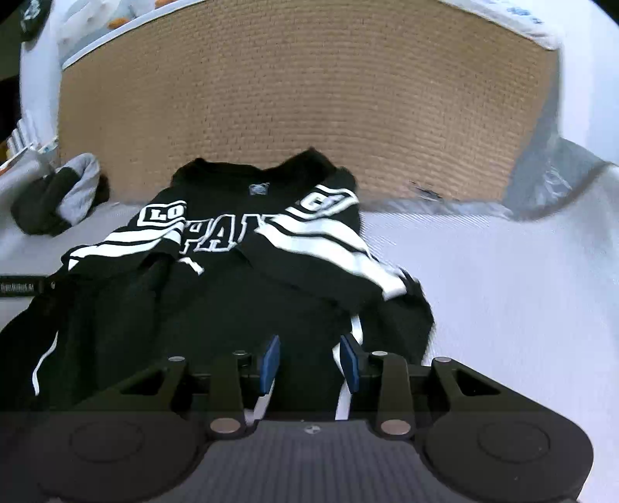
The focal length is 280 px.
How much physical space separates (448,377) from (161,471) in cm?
7.6

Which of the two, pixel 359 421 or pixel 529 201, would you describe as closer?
pixel 359 421

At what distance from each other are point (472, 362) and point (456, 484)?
0.187 metres

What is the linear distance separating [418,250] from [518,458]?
0.293m

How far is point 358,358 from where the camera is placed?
9.9cm

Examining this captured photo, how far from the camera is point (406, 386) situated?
0.239 feet

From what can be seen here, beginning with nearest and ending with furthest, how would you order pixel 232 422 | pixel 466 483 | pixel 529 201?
pixel 466 483 < pixel 232 422 < pixel 529 201

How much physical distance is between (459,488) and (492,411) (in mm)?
27

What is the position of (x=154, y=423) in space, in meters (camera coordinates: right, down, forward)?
(-0.032, 0.033, 0.051)

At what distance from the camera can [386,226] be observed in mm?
352

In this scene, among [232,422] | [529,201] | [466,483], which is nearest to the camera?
[466,483]

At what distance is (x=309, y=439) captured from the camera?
0.051 meters

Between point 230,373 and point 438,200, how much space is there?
36.8cm

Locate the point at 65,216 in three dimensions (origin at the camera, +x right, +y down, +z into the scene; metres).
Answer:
(-0.449, -0.102, 0.412)

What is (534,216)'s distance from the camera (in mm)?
308

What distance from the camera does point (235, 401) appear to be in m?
0.065

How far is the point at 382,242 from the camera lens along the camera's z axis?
32.6 centimetres

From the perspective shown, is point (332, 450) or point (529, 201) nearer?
point (332, 450)

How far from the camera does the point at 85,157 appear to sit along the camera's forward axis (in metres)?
0.428

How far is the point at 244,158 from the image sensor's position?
1.290ft

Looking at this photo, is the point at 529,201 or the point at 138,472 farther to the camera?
the point at 529,201

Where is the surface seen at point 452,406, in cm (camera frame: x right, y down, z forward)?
(3.6, 3.3, 5.9)
